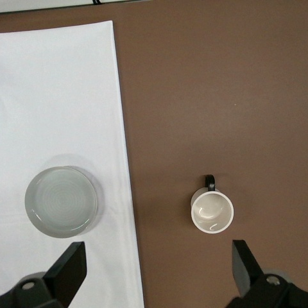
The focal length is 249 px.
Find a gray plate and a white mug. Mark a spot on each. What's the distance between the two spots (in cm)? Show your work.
Gray plate: pixel (61, 201), depth ≈ 63.2 cm
White mug: pixel (212, 211), depth ≈ 62.5 cm
Offset across the image ≈ 38.5 cm
Depth offset = 63.2 - 62.5 = 0.7 cm
Total distance = sqrt(offset across the image^2 + depth offset^2) = sqrt(38.5^2 + 0.7^2) = 38.5 cm
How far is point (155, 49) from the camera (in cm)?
61.3
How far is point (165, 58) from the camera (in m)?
0.61
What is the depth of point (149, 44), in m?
0.61
